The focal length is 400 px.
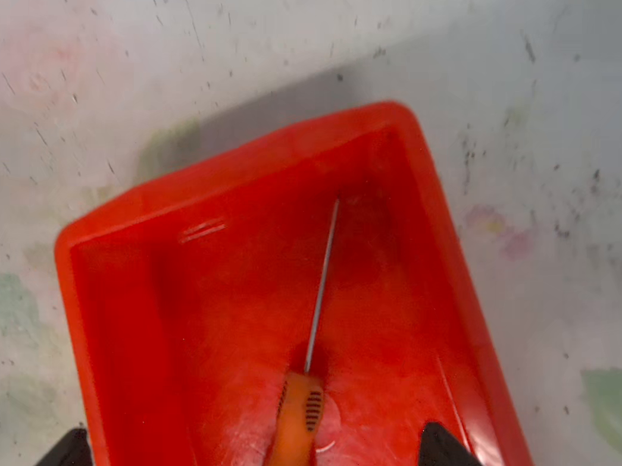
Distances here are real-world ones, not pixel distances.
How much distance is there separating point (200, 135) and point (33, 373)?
148mm

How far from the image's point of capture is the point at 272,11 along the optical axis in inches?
7.75

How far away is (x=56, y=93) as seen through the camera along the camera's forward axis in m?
0.206

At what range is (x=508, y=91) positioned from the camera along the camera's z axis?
185 mm

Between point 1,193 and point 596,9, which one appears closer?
point 596,9

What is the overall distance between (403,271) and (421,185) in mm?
65

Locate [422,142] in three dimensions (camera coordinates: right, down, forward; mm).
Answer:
(32, -25, 125)

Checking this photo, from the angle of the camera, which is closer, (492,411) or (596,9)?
(492,411)

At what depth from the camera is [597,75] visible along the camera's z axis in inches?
7.19

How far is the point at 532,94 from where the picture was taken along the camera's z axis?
0.184 metres

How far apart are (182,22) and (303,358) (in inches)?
6.70

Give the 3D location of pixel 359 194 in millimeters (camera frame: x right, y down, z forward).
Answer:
(20, -16, 185)

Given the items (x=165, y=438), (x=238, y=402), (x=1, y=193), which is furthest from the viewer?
(x=1, y=193)

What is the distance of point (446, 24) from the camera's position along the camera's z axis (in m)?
0.189

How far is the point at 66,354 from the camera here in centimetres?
19.5

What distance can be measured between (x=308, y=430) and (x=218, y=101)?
0.486 feet

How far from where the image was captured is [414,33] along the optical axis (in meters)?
0.190

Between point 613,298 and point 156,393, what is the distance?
184 millimetres

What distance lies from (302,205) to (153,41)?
0.117 metres

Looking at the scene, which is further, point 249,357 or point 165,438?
point 249,357

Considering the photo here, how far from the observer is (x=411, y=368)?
0.179 metres

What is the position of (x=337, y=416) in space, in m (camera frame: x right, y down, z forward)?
(0.010, 0.073, 0.181)

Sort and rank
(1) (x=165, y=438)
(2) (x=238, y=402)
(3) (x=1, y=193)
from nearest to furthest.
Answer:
(1) (x=165, y=438), (2) (x=238, y=402), (3) (x=1, y=193)
